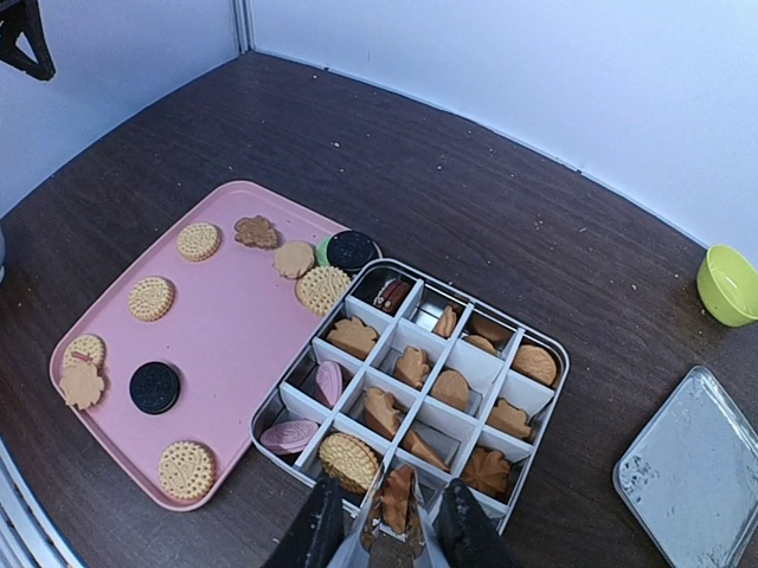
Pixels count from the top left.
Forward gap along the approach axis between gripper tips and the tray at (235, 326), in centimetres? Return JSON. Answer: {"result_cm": 23.5}
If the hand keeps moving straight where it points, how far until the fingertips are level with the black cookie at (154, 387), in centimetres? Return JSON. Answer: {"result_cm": 16.8}
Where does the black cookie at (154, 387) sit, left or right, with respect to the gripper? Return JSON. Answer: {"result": "left"}
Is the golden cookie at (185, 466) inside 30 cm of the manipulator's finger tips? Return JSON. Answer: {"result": true}
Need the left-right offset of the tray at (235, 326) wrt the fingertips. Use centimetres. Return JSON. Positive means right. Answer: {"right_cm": -13.7}
